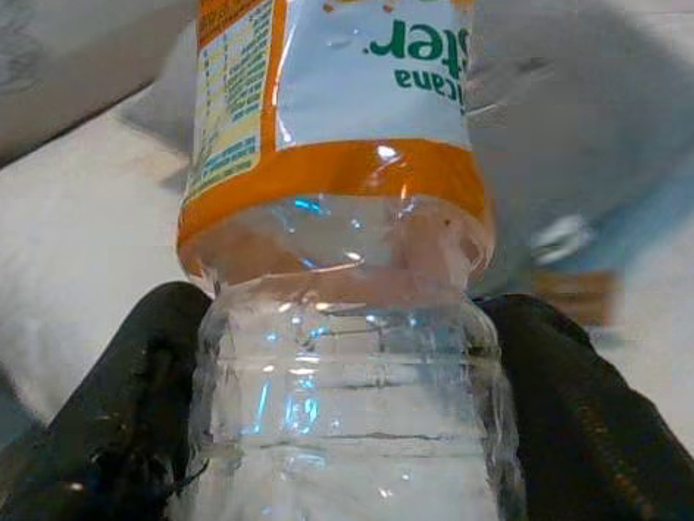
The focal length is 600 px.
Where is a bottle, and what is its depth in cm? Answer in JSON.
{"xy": [356, 493], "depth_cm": 6.7}
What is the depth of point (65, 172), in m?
0.734
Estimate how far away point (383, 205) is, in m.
0.076
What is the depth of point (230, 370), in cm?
7.3
